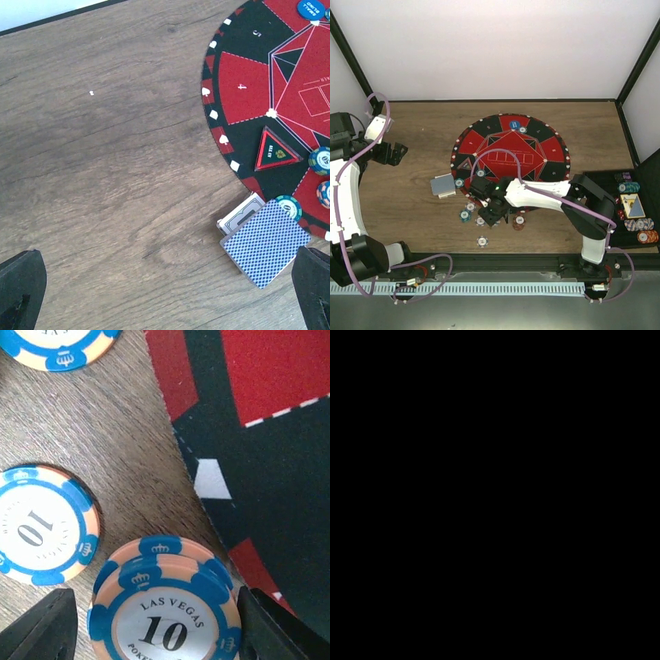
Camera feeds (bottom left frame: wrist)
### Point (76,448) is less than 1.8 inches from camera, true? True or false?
False.

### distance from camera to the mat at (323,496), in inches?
Estimated at 3.9 inches.

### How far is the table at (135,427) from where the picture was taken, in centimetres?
Roughly 9.5 centimetres from the viewpoint.

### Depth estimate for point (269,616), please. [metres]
It's about 0.074 metres away.

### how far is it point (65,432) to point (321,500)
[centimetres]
Just about 7.7 centimetres.

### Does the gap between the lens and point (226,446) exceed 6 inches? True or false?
False.

